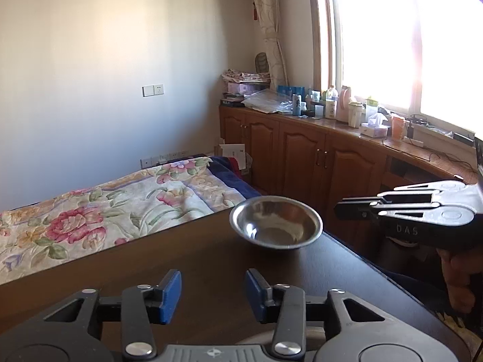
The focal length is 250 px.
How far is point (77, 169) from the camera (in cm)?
174.5
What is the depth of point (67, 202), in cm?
106.9
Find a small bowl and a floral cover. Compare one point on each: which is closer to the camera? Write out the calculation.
Small bowl: at (277, 222), depth: about 39.0 cm
Floral cover: at (14, 244), depth: about 77.9 cm
Depths: 39.0 < 77.9
Closer to the camera: small bowl
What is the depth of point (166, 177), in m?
1.24
